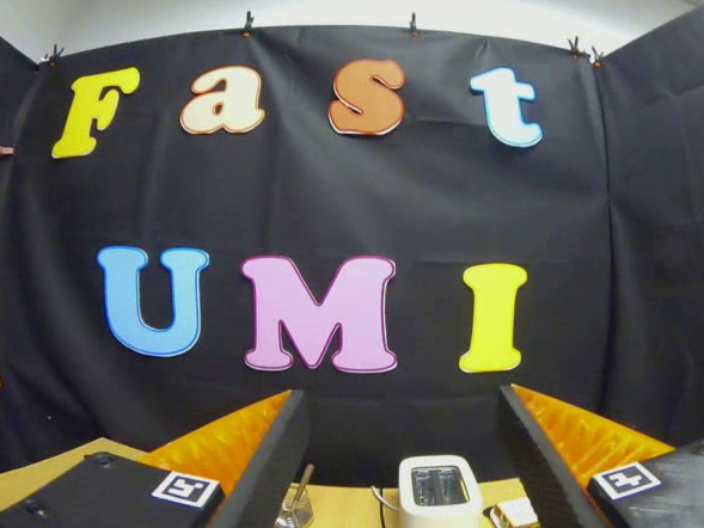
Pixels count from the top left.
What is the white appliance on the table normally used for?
It is normally used for toasting slices of bread.
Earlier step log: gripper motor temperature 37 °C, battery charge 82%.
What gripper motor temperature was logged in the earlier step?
The logged gripper motor temperature was 37 °C.
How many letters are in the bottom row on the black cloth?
There are three letters in the bottom row.
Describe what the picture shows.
A two-fingered gripper with orange and black jaws reaches toward a table with a few items on it, in front of a black cloth with large colourful letters.
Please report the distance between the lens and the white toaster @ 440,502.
0.50 meters
